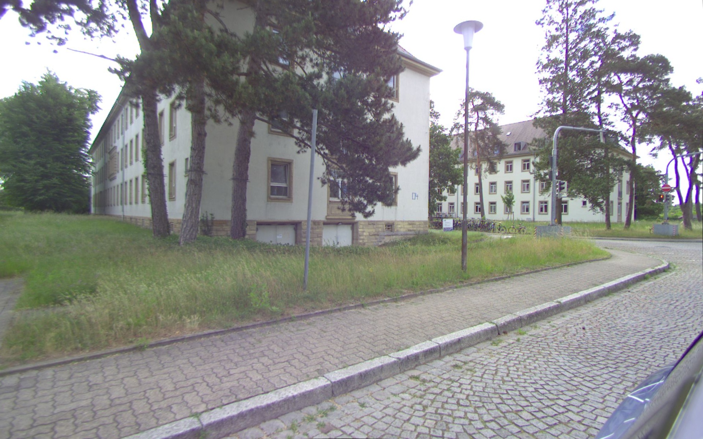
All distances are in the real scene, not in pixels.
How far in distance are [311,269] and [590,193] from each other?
3007 centimetres

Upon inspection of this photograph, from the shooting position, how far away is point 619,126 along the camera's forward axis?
32.5 meters

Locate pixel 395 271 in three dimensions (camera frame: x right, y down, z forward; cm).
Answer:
(98, 110, 733)

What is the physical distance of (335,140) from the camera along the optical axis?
13.8m

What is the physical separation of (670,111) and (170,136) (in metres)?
39.5

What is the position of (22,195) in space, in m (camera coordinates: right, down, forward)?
(-33.25, -1.94, 37.30)

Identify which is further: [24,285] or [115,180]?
[115,180]

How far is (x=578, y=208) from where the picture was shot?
55.2 metres

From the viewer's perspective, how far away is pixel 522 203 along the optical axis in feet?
203

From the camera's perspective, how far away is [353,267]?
7067 millimetres

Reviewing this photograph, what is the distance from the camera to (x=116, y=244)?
1131cm

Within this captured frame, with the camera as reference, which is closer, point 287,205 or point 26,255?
point 26,255

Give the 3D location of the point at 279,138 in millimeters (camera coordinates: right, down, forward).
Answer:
(-3609, -3952, 19439)

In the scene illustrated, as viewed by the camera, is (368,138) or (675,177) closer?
(368,138)

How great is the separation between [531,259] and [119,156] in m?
40.1

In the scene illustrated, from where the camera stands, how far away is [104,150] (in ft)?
159

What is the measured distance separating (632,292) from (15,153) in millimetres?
50555

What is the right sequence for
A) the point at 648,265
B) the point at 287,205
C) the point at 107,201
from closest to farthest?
the point at 648,265, the point at 287,205, the point at 107,201

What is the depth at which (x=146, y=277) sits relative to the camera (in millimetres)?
5767

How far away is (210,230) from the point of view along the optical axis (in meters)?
17.2

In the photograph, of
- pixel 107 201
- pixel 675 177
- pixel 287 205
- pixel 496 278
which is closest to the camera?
pixel 496 278

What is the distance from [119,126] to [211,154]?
2714 cm

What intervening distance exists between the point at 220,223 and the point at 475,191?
197 ft
